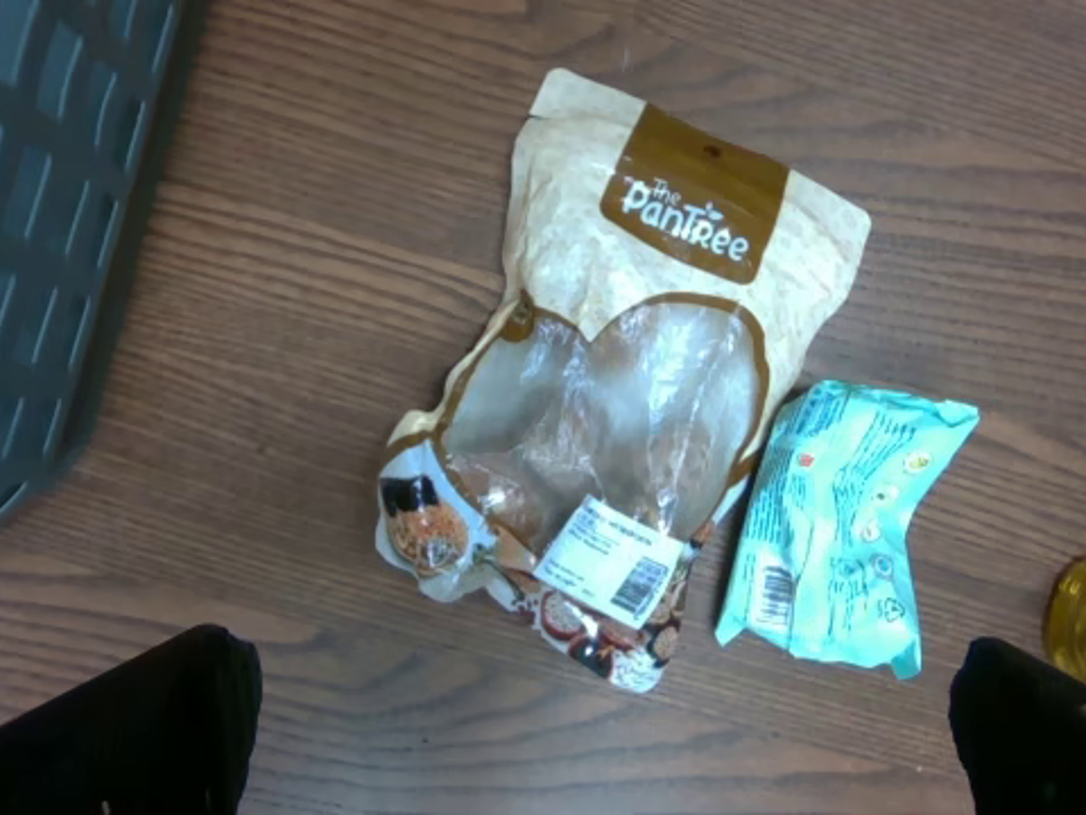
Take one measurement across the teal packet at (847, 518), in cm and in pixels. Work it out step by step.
True size ~ 11.5 cm
Endpoints: (815, 662), (877, 389)
Size in pixels = sqrt((877 - 815)**2 + (662 - 389)**2) = 280 px
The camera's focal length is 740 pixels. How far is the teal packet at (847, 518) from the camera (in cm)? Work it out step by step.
Depth = focal length * true size / size in pixels = 740 * 11.5 / 280 = 30.4 cm
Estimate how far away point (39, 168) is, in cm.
20.9
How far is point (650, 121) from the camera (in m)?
0.309
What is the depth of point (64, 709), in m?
0.069
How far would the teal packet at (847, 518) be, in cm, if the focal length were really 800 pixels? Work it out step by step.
Depth = focal length * true size / size in pixels = 800 * 11.5 / 280 = 32.9 cm
